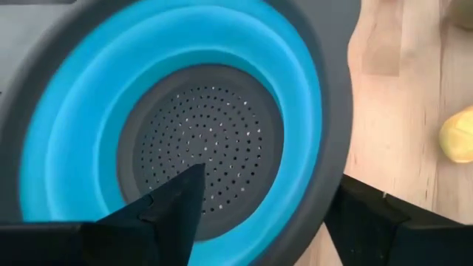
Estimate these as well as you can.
Would moving the gripper 6 centimeters in its pointing direction leave it still before the yellow fruit? Write 1 for yes and 0 for no.
1
Tell me if the yellow fruit is further right than the fingers. Write 1 for yes and 0 for no.
1
